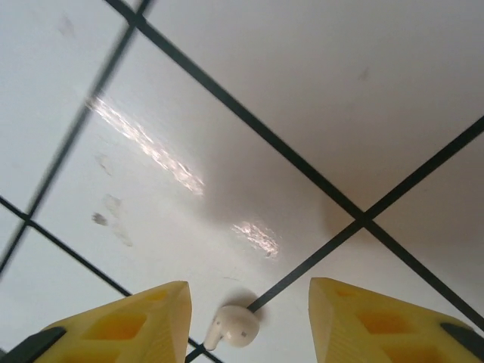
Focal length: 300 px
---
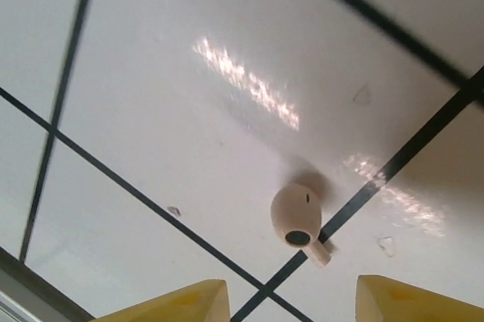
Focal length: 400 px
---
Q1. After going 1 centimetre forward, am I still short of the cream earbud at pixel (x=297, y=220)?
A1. Yes.

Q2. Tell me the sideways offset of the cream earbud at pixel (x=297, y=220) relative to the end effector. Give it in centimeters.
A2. Right: 0.2 centimetres.

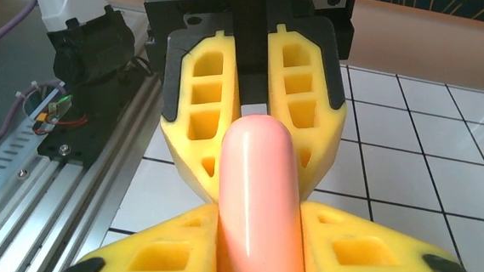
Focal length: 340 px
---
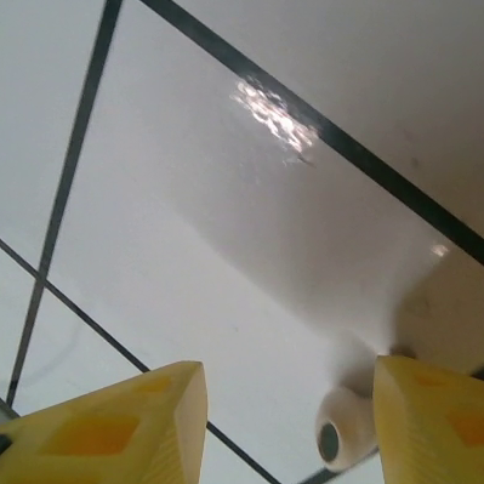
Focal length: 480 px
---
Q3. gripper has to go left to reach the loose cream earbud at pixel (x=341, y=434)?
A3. No.

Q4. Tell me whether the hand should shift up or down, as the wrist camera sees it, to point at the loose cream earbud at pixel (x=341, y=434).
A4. Down.

